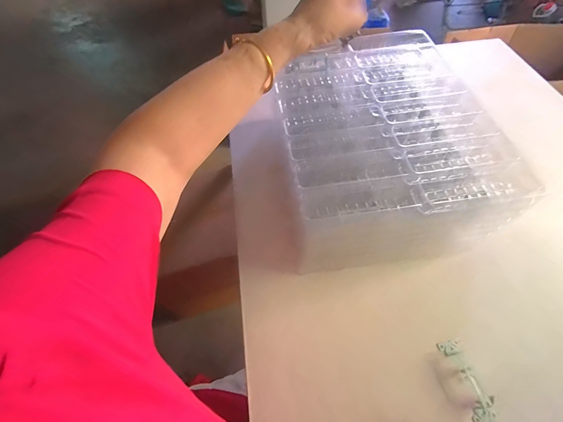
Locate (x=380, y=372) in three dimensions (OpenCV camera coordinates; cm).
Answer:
(15.3, 25.0, 42.1)

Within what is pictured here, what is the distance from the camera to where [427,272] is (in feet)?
1.604

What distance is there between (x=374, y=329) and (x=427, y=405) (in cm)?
11.7

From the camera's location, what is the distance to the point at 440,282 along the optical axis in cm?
48.6

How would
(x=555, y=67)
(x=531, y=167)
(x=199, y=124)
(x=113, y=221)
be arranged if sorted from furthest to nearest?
(x=555, y=67), (x=531, y=167), (x=199, y=124), (x=113, y=221)

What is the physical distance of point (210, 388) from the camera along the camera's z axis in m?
0.533

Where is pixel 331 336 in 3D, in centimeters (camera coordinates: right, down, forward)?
(8.1, 20.3, 44.1)

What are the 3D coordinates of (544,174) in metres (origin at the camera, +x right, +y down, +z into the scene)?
(0.853, -0.120, 0.883)

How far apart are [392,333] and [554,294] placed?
0.311 m

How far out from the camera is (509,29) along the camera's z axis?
1.708 m

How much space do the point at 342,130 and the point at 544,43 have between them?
2.374m

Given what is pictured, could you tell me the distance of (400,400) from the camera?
1.310 feet

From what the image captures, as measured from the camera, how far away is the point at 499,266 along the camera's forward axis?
1.792 feet

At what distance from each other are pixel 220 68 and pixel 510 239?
0.637m

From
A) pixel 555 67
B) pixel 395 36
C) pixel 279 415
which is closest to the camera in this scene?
pixel 279 415

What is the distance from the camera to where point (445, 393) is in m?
0.396

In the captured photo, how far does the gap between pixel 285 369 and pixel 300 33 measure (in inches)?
18.36

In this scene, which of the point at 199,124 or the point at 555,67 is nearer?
the point at 199,124

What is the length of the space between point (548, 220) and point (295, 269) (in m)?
0.559

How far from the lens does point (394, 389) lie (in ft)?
1.336

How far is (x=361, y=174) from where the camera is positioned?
0.423 metres

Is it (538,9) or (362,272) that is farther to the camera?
(538,9)
